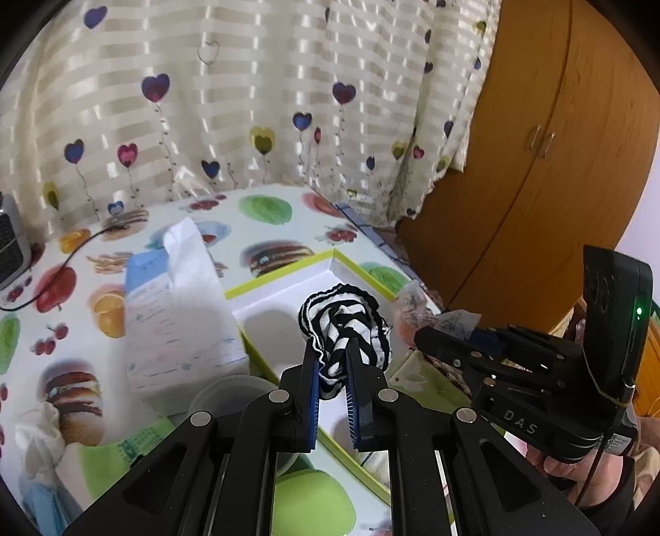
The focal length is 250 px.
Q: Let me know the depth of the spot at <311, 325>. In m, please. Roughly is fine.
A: Estimated at 0.13 m.
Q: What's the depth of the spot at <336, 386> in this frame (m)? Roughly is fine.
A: Somewhere near 0.11 m.
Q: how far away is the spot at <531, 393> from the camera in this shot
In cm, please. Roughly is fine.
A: Looks like 9 cm.
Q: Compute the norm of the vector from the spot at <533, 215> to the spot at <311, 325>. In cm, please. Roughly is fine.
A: Just about 87 cm.
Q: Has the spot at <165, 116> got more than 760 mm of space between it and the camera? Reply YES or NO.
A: NO.
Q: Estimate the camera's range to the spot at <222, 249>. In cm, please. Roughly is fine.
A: I'd estimate 32 cm.
